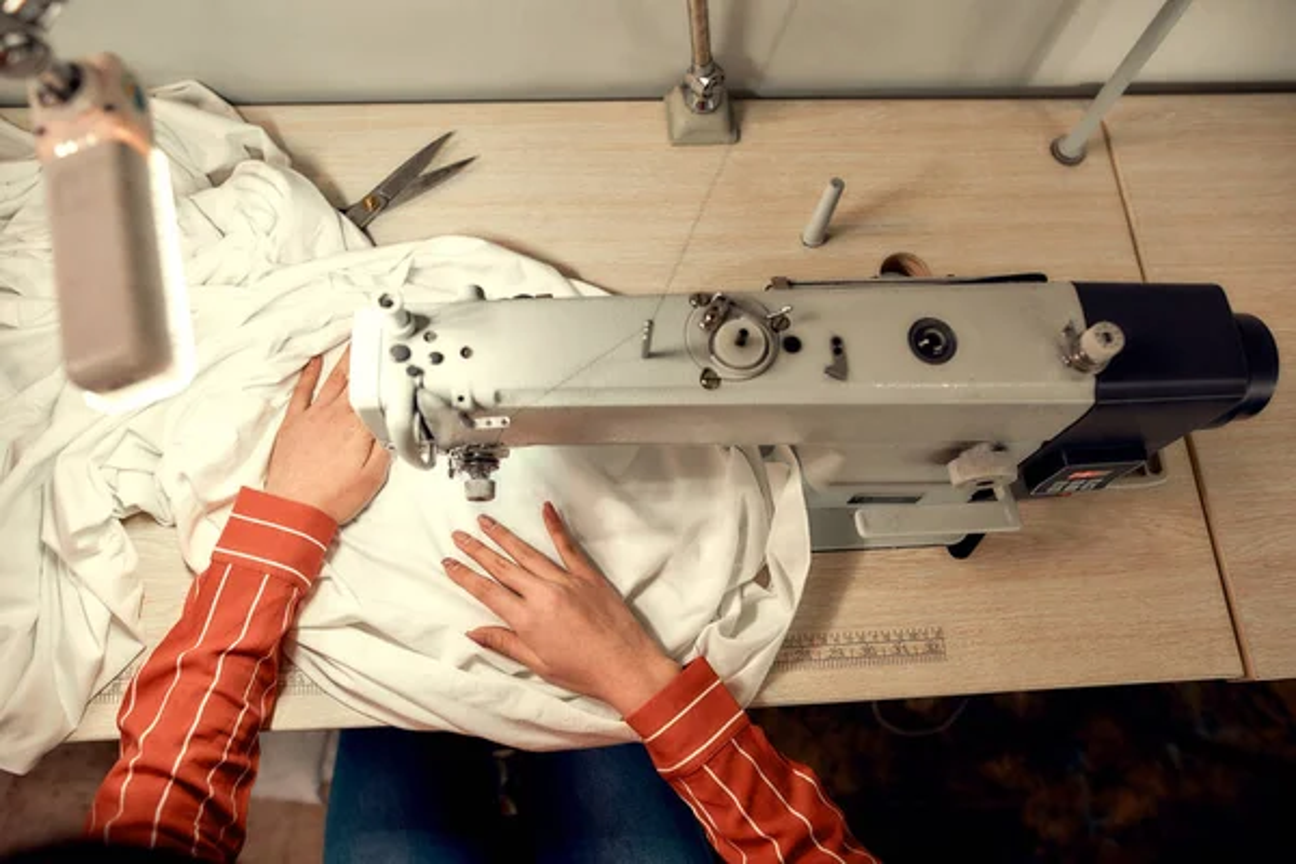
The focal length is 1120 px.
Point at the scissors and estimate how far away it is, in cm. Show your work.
Pixel: (405, 184)
Edge pixels: (351, 219), (474, 156)
Size in the image = sqrt((474 - 351)^2 + (219 - 156)^2) = 138 px
Actual size: about 11.0 cm
Depth = focal length * actual size / size in the image = 1120 * 11.0 / 138 = 89.3 cm
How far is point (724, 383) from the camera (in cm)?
62.6
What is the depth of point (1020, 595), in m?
0.80
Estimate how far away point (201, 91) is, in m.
0.89
